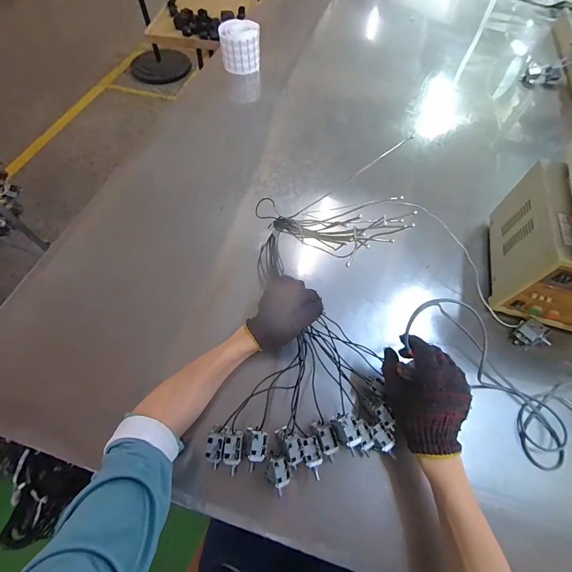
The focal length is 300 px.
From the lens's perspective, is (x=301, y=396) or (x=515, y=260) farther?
(x=515, y=260)

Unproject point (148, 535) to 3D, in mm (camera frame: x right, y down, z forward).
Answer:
(-150, 273, 328)

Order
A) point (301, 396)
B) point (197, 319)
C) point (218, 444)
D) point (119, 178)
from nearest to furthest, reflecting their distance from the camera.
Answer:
point (218, 444) < point (301, 396) < point (119, 178) < point (197, 319)

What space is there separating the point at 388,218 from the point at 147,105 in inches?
90.05

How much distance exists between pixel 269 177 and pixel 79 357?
69.0 cm

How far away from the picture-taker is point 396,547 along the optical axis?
0.415 m

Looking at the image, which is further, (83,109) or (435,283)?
(83,109)

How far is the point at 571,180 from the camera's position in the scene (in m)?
0.506

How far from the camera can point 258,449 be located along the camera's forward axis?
42.6 cm

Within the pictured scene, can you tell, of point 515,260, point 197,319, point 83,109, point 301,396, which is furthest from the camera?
point 83,109

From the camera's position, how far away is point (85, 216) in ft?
2.326

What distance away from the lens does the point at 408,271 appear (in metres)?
0.654

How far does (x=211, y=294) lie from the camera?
1.060 metres

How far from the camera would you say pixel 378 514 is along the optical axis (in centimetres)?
43.3

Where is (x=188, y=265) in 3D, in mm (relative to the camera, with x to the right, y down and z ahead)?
(-324, -68, 997)

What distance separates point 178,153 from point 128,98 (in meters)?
1.699

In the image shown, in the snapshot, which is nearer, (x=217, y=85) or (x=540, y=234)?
(x=540, y=234)

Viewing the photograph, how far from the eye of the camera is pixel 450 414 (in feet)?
1.310

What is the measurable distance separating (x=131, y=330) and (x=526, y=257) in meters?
0.997

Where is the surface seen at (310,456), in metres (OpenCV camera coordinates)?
(0.034, 0.240, 0.423)

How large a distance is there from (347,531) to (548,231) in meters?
0.568

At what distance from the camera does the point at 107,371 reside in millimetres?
875

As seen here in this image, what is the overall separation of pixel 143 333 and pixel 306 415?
0.667 m
